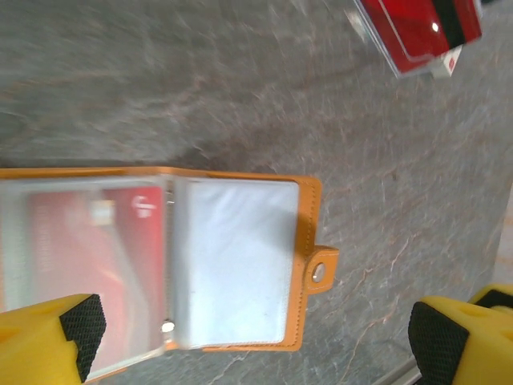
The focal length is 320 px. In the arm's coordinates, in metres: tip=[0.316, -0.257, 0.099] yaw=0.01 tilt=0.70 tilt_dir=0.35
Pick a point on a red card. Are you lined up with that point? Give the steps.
Red card: pixel (88, 249)
Going straight down, the gripper lands at: (158, 237)
Offset right in the picture: about -0.030 m
Offset up in the picture: about 0.002 m
Picture right, in the arm's axes = (cos(yaw), sin(yaw)) = (cos(0.01), sin(0.01)) = (1.000, 0.010)
Picture up, in the arm's axes = (-sin(yaw), cos(yaw)) = (-0.010, 1.000)
Move = offset right * picture right + offset up * picture up = -0.030 * (1.000, 0.010) + 0.002 * (-0.010, 1.000) = (-0.030, 0.002) m
Goal = tip + move = (0.316, -0.257) + (-0.030, 0.002) = (0.286, -0.255) m
Length of the move = sqrt((-0.030)^2 + 0.002^2) = 0.030 m
Lined up (within 0.02 m)? 0.030 >= 0.02, so no
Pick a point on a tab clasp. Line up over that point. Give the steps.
Tab clasp: pixel (321, 270)
Going straight down, the gripper lands at: (158, 237)
Offset right in the picture: about 0.066 m
Offset up in the picture: about -0.021 m
Picture right, in the arm's axes = (cos(yaw), sin(yaw)) = (cos(0.01), sin(0.01)) = (1.000, 0.010)
Picture up, in the arm's axes = (-sin(yaw), cos(yaw)) = (-0.010, 1.000)
Move = offset right * picture right + offset up * picture up = 0.066 * (1.000, 0.010) + (-0.021) * (-0.010, 1.000) = (0.066, -0.020) m
Goal = tip + move = (0.316, -0.257) + (0.066, -0.020) = (0.382, -0.277) m
Length of the move = sqrt(0.066^2 + (-0.020)^2) = 0.069 m
Lined up before the move (within 0.02 m)? 0.069 >= 0.02, so no
